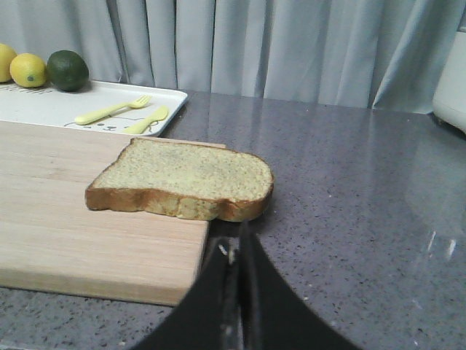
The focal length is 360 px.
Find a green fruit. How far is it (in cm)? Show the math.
Position in the image: (67, 69)
Endpoints: (67, 50), (67, 90)
Apparent size = 90 - 50 = 40 px
Physical size ≈ 6.9 cm
Distance = focal length · physical size / apparent size = 360 · 6.9 / 40 = 62.1 cm
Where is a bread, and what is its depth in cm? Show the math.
Position in the image: (193, 181)
Endpoints: (102, 172), (272, 188)
Apparent size = √((272 - 102)² + (188 - 172)²) = 171 px
Physical size ≈ 14.0 cm
Distance = focal length · physical size / apparent size = 360 · 14.0 / 171 = 29.5 cm
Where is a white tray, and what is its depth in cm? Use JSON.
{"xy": [42, 106], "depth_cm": 54.6}
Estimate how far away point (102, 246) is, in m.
0.235
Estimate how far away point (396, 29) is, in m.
0.688
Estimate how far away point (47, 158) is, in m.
0.349
